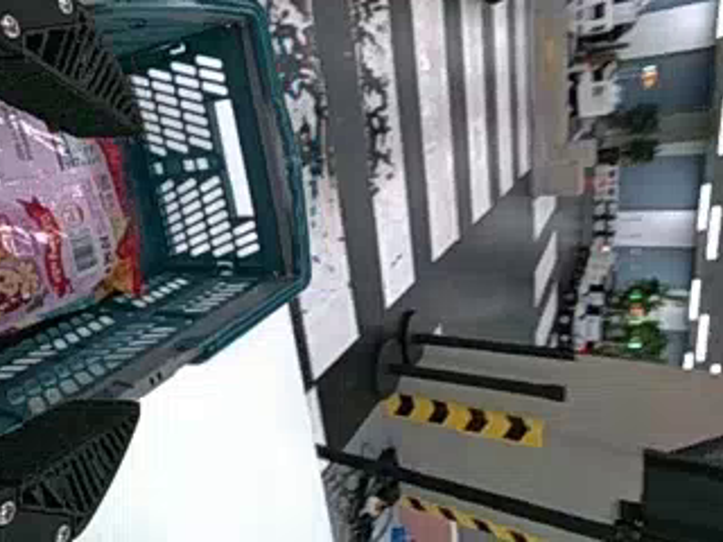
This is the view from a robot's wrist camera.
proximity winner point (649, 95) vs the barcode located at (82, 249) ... The barcode located at (82, 249).
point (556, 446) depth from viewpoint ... 2.30 m.
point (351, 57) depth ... 2.19 m.
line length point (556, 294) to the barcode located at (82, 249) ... 9.00 m.
